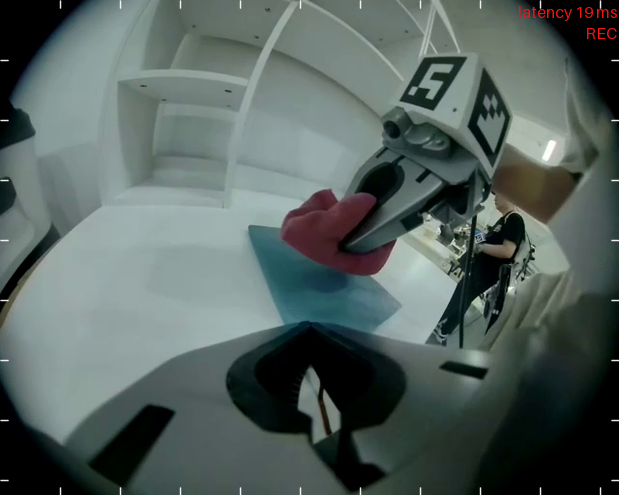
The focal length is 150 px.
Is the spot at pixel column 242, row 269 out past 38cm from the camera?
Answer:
No.
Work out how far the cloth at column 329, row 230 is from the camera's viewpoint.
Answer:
About 11.2cm.
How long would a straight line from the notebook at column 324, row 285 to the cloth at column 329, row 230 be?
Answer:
About 8.1cm.
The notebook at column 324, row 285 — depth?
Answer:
About 16.8cm.
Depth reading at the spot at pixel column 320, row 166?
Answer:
About 57.3cm.
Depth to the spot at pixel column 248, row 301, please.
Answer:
About 12.7cm.
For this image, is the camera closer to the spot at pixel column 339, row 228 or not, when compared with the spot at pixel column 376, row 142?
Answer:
Yes.
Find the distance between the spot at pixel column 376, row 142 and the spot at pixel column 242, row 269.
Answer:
About 82.3cm.
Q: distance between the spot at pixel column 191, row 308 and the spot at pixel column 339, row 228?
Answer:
About 14.0cm.
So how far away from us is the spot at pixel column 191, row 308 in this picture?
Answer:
About 9.9cm.
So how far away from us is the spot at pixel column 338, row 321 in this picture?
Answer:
About 13.0cm.
